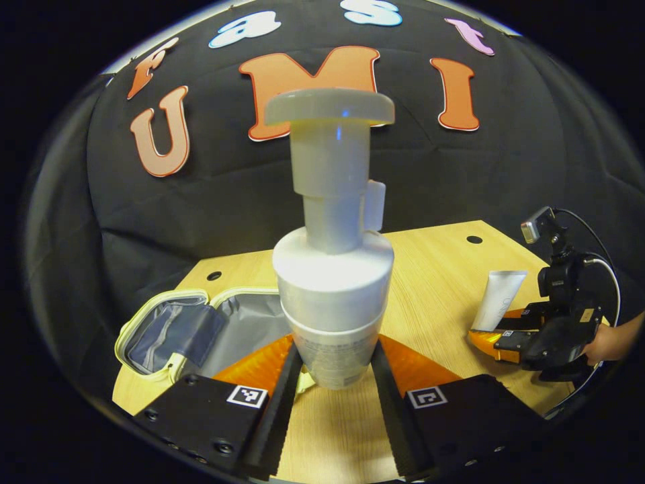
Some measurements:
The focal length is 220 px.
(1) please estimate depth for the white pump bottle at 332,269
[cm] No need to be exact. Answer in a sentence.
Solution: The distance from the camera to the white pump bottle at 332,269 is 7 centimeters.
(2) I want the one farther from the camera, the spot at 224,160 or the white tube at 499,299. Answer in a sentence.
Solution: Of the two, the spot at 224,160 and the white tube at 499,299, the farther is the spot at 224,160.
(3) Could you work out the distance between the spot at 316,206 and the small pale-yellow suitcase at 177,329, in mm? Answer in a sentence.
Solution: As the crow flies, the spot at 316,206 to the small pale-yellow suitcase at 177,329 is 485 millimeters.
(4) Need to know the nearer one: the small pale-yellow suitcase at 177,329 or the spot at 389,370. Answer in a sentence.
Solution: Between the small pale-yellow suitcase at 177,329 and the spot at 389,370, the one closer to the camera is the spot at 389,370.
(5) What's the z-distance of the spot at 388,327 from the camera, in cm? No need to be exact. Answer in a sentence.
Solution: The spot at 388,327 appears at a camera distance of 38 centimeters.
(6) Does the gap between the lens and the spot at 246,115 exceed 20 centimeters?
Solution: yes
